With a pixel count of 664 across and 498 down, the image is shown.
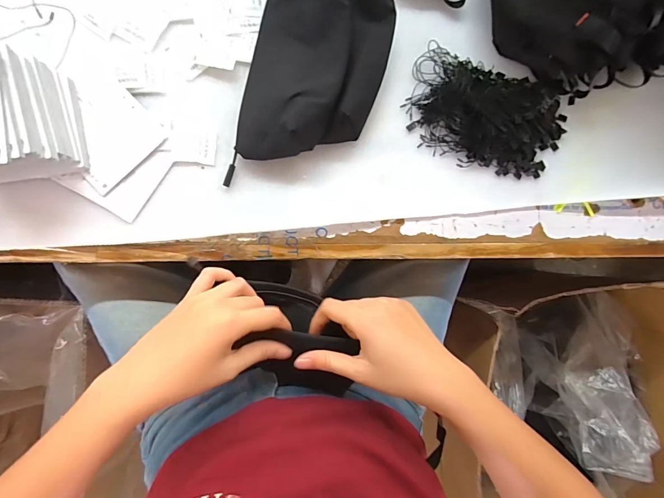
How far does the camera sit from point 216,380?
27.7 cm

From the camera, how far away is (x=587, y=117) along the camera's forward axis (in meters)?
0.404

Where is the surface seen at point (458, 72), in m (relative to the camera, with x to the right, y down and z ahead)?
(0.134, -0.188, 0.375)

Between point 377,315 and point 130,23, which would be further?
point 130,23

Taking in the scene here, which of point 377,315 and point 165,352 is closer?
point 165,352

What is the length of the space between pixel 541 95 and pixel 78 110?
1.640 ft

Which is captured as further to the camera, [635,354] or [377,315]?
[635,354]

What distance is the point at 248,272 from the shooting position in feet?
3.304

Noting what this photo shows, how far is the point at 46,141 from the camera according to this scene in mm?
304

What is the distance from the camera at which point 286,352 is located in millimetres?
320

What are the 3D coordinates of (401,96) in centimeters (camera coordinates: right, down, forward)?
(7.7, -16.9, 39.1)

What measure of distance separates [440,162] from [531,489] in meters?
0.320

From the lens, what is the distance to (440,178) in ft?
1.309

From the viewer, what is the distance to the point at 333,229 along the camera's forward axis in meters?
0.390

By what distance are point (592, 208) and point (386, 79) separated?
0.286 meters

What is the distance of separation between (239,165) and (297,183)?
62 millimetres

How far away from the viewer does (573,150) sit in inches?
15.91

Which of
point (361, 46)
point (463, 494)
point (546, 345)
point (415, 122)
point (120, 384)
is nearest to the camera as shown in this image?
point (120, 384)

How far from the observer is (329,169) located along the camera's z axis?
37.9 cm

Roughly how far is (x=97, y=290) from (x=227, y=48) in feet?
1.071

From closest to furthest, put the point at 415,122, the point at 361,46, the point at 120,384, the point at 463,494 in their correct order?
the point at 120,384
the point at 361,46
the point at 415,122
the point at 463,494

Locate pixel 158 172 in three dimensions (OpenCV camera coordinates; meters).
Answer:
(-0.179, -0.079, 0.362)

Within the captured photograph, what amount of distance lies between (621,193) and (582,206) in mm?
45
